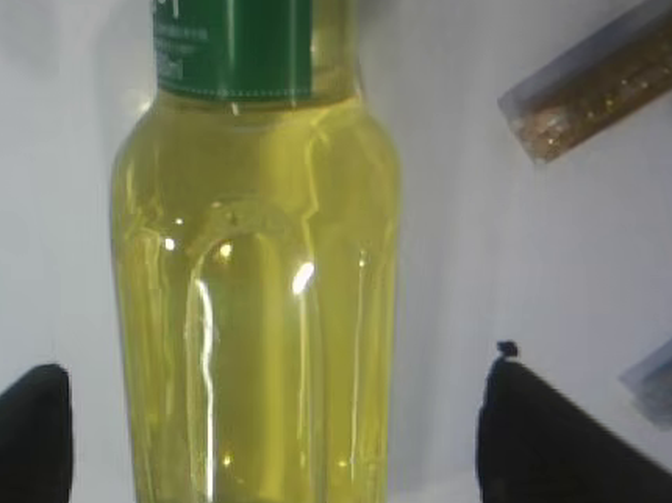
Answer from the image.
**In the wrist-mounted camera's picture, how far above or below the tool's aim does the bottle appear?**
Nudge it 18 mm up.

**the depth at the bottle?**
I'd estimate 145 mm.

